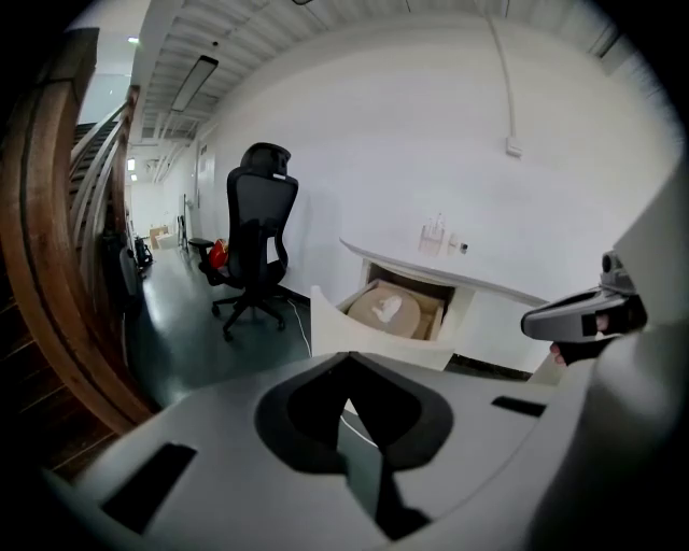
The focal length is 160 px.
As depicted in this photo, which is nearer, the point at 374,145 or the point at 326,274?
the point at 374,145

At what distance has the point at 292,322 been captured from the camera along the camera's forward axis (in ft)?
3.86

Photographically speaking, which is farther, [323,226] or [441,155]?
[323,226]

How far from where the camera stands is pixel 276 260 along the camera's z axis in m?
0.99

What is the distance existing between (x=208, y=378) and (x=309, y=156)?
5.014ft

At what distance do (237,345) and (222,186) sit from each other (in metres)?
1.93

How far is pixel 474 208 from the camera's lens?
2.158 ft

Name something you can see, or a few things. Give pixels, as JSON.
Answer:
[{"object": "drawer", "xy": [365, 333]}]

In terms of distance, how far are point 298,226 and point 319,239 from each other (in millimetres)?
215

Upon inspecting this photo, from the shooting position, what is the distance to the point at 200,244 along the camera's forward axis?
739 mm

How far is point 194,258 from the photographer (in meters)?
2.11

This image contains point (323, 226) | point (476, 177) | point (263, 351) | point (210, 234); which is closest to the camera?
point (476, 177)

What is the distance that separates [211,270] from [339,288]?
2.794ft

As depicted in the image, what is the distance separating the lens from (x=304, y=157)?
1.01 m

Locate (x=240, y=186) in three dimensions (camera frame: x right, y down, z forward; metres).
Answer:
(-0.493, -0.417, 0.630)

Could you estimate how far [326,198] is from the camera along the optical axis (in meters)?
1.02

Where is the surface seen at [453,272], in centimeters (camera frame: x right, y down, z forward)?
(19.5, -0.4, 26.1)

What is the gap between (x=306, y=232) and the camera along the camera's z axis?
1.18 meters
